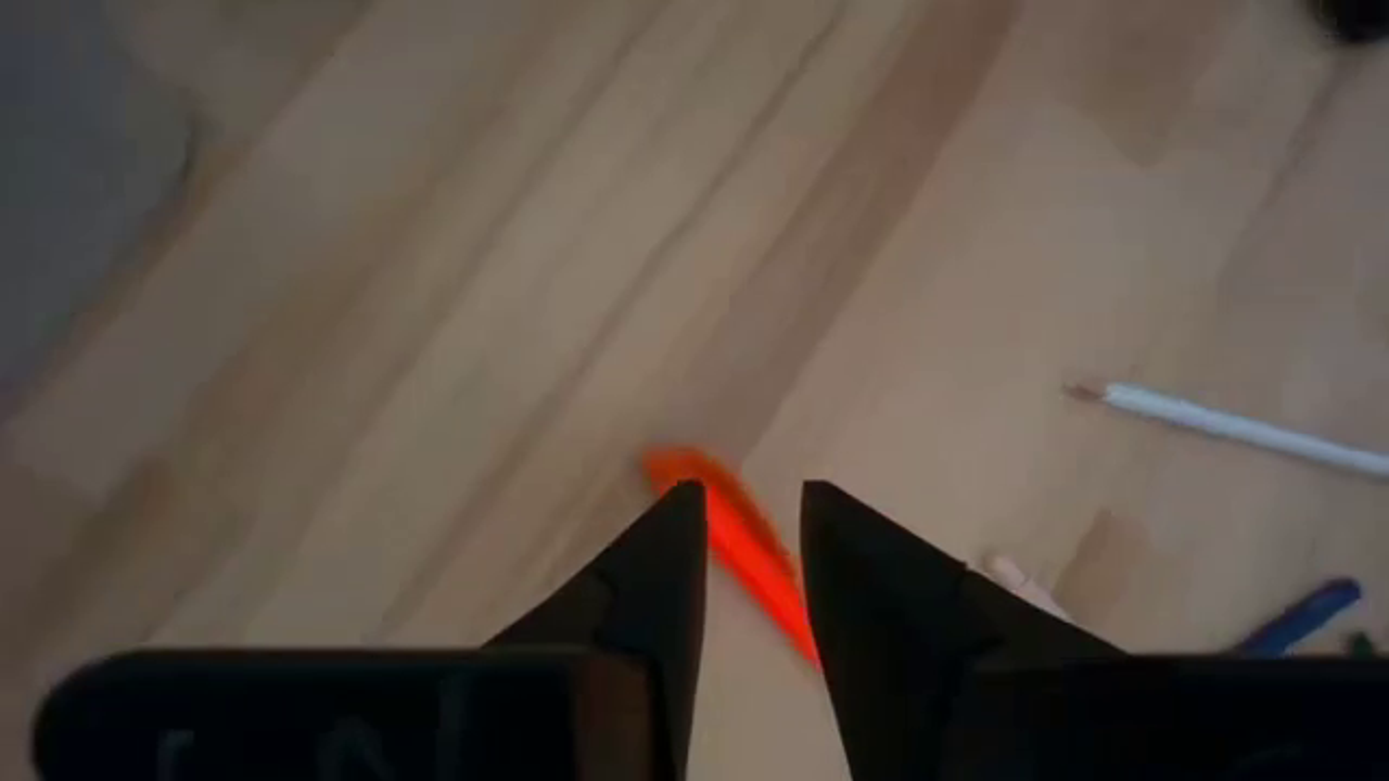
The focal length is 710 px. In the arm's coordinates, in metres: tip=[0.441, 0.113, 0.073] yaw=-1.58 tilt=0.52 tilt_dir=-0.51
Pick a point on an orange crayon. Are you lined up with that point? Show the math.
Orange crayon: at (747, 558)
Going straight down, the gripper lands at: (659, 499)
Gap right in the image ≈ 0.023 m
Gap up in the image ≈ -0.016 m
Image right, in the arm's axes = (cos(yaw), sin(yaw)) = (cos(-1.58), sin(-1.58)) = (-0.009, -1.000)
Image up, in the arm's axes = (-sin(yaw), cos(yaw)) = (1.000, -0.009)
Move = gap right · image right + gap up · image up = 0.023 · (-0.009, -1.000) + (-0.016) · (1.000, -0.009) = (-0.016, -0.023) m
Goal = tip + move = (0.441, 0.113) + (-0.016, -0.023) = (0.425, 0.090) m
Distance to move = √((-0.016)² + (-0.023)²) = 0.028 m
Lined up (within 0.02 m)? 0.028 ≥ 0.02, so no
